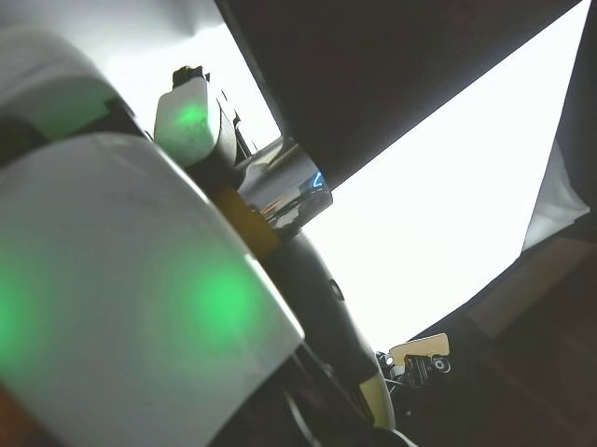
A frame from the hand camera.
[request] Point (481,415): less than 4 m from camera? Return a boolean.
[reply] true
[request] What distance is point (467,242) from the camera at (meters)? Round it. Answer in a sentence.
[reply] The range from the camera to point (467,242) is 0.5 m.
[request] Estimate the real-world distance between point (467,242) and point (538,391). (in meters) Round it. Answer in a sentence.
[reply] The distance from point (467,242) to point (538,391) is 1.8 m.
[request] So how far away from us is point (546,381) in this picture (meters)? Round it. Answer in a sentence.
[reply] Point (546,381) sits 1.7 m from the camera.
